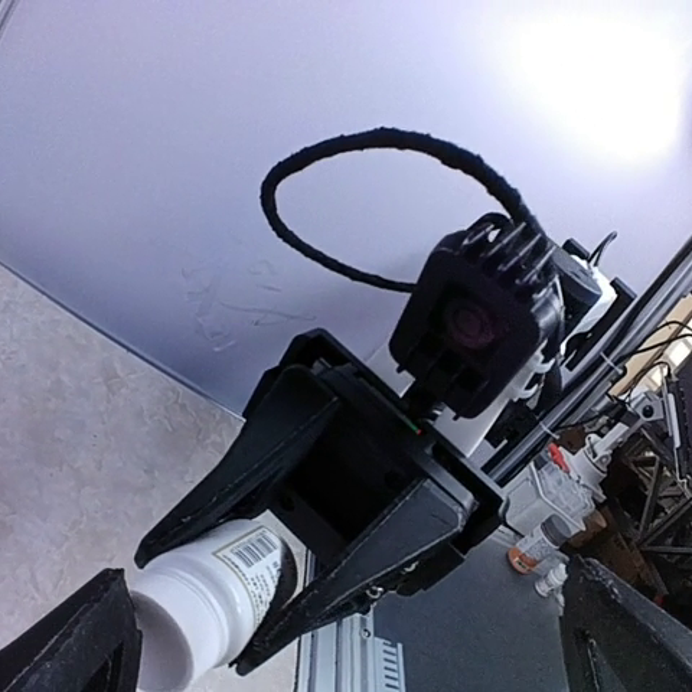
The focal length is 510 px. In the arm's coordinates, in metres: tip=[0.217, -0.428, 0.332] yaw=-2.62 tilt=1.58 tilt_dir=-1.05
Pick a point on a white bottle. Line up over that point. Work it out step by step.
White bottle: at (203, 594)
Going straight down, the gripper lands at: (260, 667)
Gap right in the image ~ -0.022 m
Gap up in the image ~ 0.007 m
Image right, in the arm's axes = (cos(yaw), sin(yaw)) = (cos(-2.62), sin(-2.62)) = (-0.867, -0.498)
Image up, in the arm's axes = (-sin(yaw), cos(yaw)) = (0.498, -0.867)
Move = gap right * image right + gap up * image up = -0.022 * (-0.867, -0.498) + 0.007 * (0.498, -0.867) = (0.023, 0.005) m
New position = tip + move = (0.217, -0.428) + (0.023, 0.005) = (0.240, -0.423) m
Length of the move = sqrt(0.023**2 + 0.005**2) = 0.024 m
Already lined up (within 0.02 m)? 0.024 >= 0.02, so no
